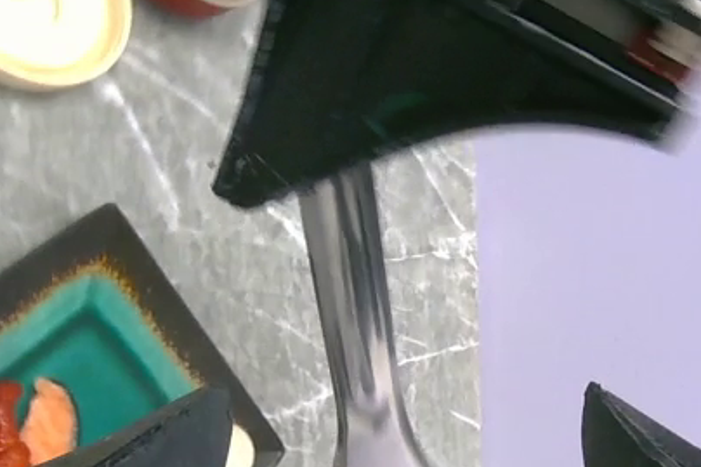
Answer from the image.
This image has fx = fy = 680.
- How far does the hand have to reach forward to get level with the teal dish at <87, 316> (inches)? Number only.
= 6.5
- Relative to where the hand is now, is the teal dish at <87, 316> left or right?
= left
